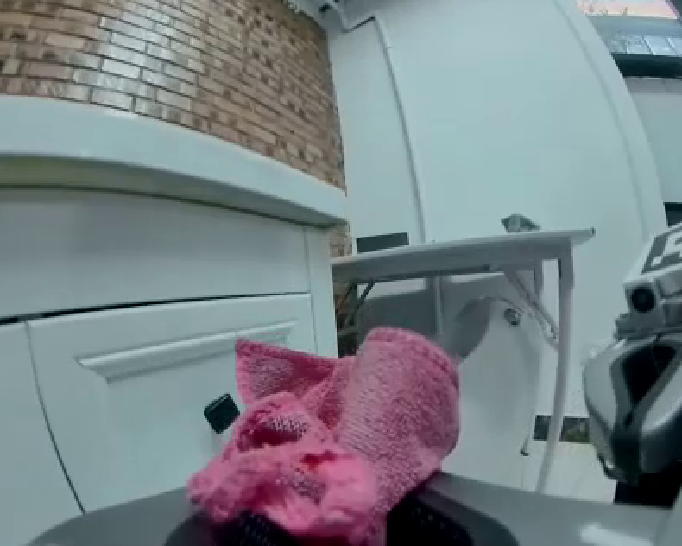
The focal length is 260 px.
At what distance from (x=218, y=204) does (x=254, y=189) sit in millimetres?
41

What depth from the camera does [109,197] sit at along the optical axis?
16.6 cm

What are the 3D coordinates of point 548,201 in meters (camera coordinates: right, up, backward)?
(0.814, 0.315, -0.907)

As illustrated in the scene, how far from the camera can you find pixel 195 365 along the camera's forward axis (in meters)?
0.202

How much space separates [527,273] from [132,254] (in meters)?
1.060

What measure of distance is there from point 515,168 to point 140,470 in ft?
4.459

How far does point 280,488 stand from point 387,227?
50.46 inches

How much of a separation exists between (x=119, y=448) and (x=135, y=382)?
5.5cm

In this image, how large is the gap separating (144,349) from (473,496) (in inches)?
8.91

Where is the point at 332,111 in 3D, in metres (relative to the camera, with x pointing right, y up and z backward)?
(-0.039, 0.921, -1.421)

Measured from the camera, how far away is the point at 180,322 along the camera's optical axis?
198 mm

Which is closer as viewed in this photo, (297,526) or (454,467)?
(297,526)

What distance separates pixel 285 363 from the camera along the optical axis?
10.6 centimetres

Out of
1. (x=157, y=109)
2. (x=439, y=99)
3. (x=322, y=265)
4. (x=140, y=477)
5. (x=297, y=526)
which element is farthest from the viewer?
(x=439, y=99)

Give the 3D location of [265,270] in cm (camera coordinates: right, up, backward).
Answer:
(-8.6, 0.4, -29.1)

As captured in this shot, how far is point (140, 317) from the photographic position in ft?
0.560

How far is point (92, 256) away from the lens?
0.492 ft

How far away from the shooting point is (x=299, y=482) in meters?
0.053

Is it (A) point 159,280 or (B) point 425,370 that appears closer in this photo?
(B) point 425,370

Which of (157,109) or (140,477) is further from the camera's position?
(157,109)

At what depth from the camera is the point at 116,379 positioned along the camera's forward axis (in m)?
0.145

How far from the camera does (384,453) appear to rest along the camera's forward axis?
2.39 inches

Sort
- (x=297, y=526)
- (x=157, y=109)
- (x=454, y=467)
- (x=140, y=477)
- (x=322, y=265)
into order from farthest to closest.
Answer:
(x=157, y=109) > (x=454, y=467) > (x=322, y=265) > (x=140, y=477) > (x=297, y=526)
